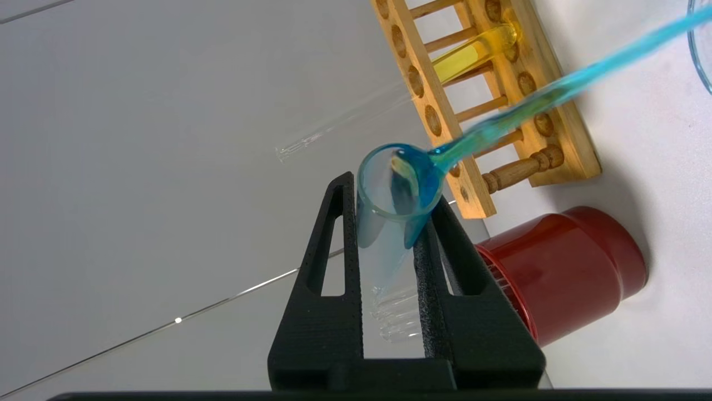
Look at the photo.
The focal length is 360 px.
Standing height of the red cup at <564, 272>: 8.9 cm
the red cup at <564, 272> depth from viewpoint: 22.4 cm
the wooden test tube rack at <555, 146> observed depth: 24.6 cm
